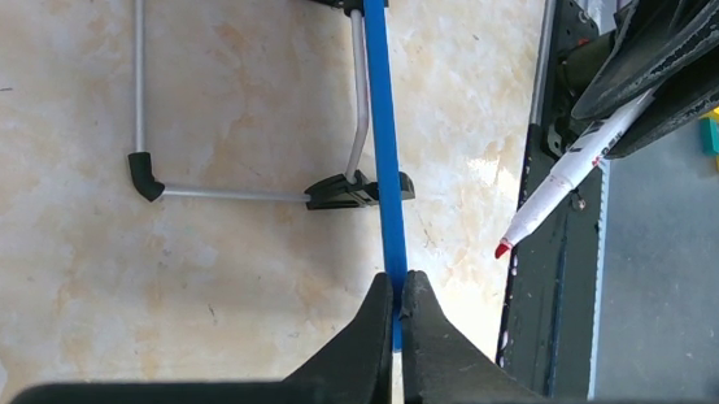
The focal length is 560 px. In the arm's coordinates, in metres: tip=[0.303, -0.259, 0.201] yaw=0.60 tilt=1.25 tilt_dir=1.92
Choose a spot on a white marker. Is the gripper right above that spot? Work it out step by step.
White marker: at (584, 153)
Going straight down, the gripper lands at: (183, 332)
Gap right in the image ≈ 0.061 m
Gap up in the image ≈ 0.047 m
Image right, in the arm's axes = (cos(yaw), sin(yaw)) = (cos(0.60), sin(0.60)) = (0.825, 0.565)
Image up, in the arm's axes = (-sin(yaw), cos(yaw)) = (-0.565, 0.825)
Move = gap right · image right + gap up · image up = 0.061 · (0.825, 0.565) + 0.047 · (-0.565, 0.825) = (0.024, 0.073) m
Goal = tip + move = (0.303, -0.259) + (0.024, 0.073) = (0.327, -0.186) m
Length of the move = √(0.024² + 0.073²) = 0.077 m
Lined up (within 0.02 m)? 0.077 ≥ 0.02, so no
